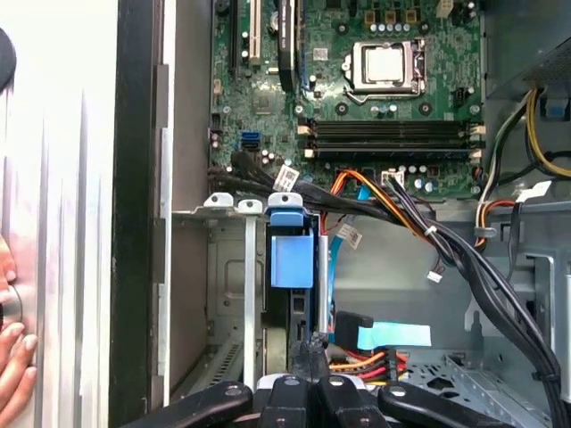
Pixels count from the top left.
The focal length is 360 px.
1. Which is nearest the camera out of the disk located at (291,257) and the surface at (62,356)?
disk located at (291,257)
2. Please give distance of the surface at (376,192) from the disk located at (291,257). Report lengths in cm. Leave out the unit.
11.8
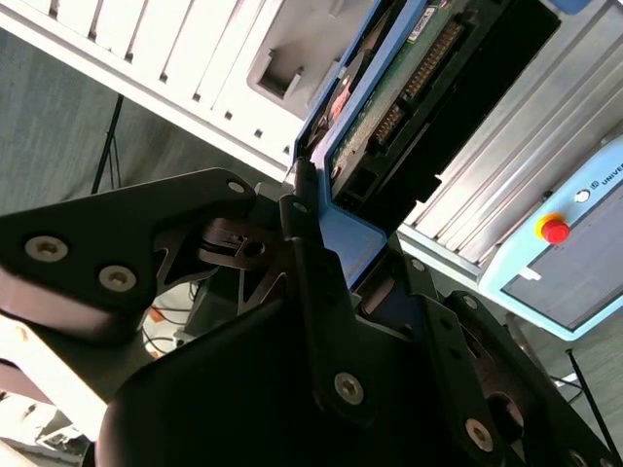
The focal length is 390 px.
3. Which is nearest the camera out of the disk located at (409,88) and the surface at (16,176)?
disk located at (409,88)
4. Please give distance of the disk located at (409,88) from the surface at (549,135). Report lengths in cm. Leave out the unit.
42.9
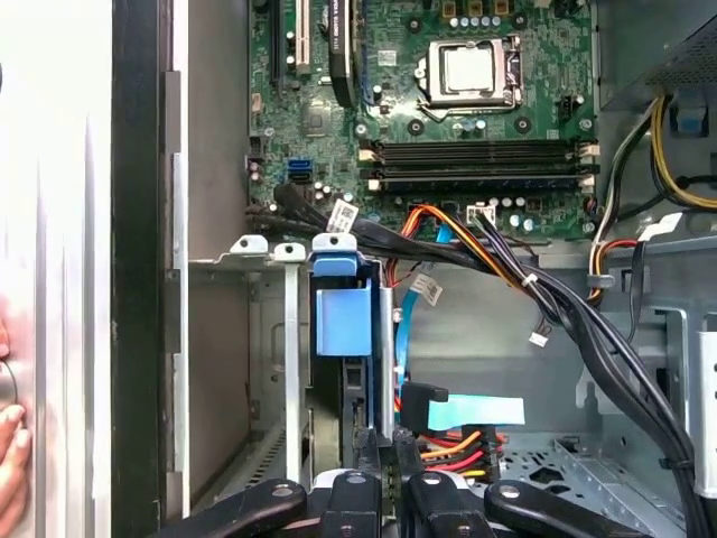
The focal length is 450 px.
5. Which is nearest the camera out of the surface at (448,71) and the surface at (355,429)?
surface at (355,429)
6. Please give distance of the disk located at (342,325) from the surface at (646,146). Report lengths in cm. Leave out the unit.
27.1
